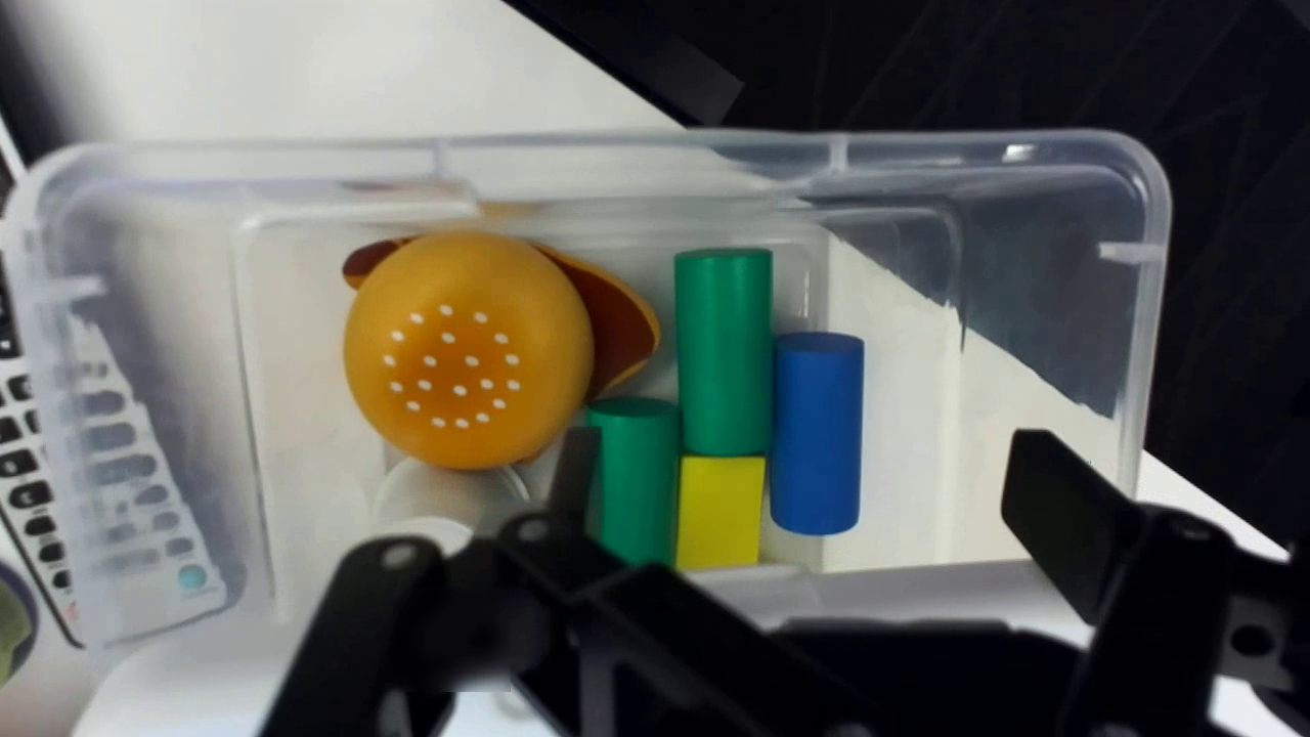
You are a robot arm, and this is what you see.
**width check, the toy burger bun vs 16cm: is it wider**
No

**How far does the camera sit from the blue cylinder (cm)?**
I'd estimate 23.3cm.

**Okay, the yellow block versus the toy burger bun: which one's closer to the camera?**
The toy burger bun, by the look of it.

